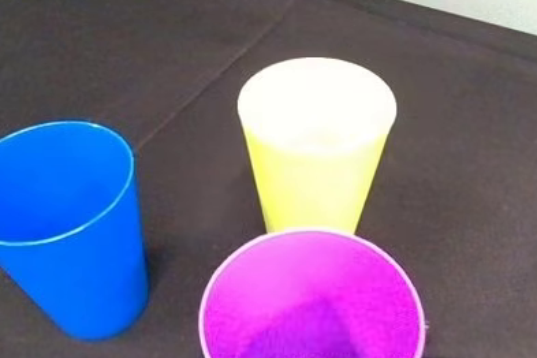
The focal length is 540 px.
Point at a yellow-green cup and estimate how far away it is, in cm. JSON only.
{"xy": [319, 116], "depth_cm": 25.2}
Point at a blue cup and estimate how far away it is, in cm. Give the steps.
Location: (45, 198)
Edge pixels: (0, 139), (146, 290)
Size in pixels = √((146 - 0)² + (290 - 139)²) = 210 px
Actual size ≈ 8.6 cm
Depth = focal length · actual size / size in pixels = 540 · 8.6 / 210 = 22.1 cm
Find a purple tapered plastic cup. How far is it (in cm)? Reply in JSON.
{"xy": [312, 335], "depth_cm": 20.5}
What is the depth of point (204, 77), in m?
0.376
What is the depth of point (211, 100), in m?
0.357
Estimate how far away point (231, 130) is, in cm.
33.6
